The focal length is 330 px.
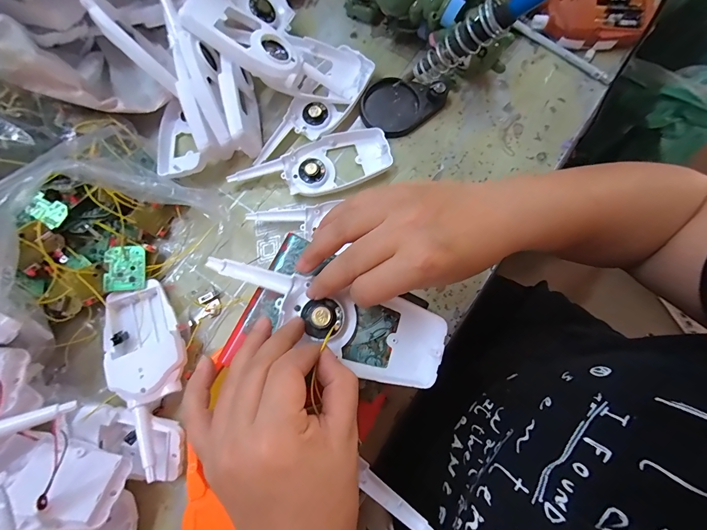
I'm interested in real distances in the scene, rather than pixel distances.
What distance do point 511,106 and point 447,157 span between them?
0.321ft

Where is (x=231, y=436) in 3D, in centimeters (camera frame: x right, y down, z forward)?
(-5.9, 8.3, 16.0)

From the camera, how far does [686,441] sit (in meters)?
0.17

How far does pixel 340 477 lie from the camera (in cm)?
16.7

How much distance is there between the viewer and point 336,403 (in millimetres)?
184

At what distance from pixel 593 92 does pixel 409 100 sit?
20.7 centimetres

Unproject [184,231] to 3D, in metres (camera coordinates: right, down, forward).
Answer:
(-0.177, -0.035, 0.348)

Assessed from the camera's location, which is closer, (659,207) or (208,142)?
(659,207)

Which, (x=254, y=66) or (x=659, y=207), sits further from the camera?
(x=254, y=66)

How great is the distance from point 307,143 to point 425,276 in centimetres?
24.5

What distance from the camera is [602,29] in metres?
0.36

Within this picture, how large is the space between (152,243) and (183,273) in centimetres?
4.6

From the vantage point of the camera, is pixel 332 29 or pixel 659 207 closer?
pixel 659 207

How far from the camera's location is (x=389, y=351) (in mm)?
232

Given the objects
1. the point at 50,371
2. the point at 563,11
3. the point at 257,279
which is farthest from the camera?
the point at 563,11

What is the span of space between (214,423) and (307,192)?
238 mm

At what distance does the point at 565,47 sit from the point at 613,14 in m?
0.06

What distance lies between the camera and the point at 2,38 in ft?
0.84

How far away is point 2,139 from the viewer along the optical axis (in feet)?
0.85

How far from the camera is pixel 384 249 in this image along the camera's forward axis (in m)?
0.18

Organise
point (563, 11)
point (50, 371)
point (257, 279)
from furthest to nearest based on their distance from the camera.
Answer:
point (563, 11) → point (50, 371) → point (257, 279)

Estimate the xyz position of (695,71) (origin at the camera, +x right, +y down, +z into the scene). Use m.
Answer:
(0.582, -0.329, 0.565)

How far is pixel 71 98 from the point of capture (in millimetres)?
307
